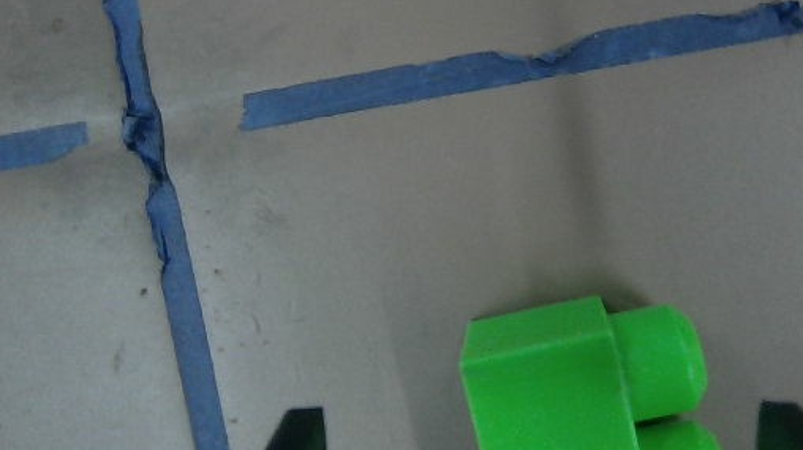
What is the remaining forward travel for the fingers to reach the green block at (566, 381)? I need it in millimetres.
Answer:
14 millimetres
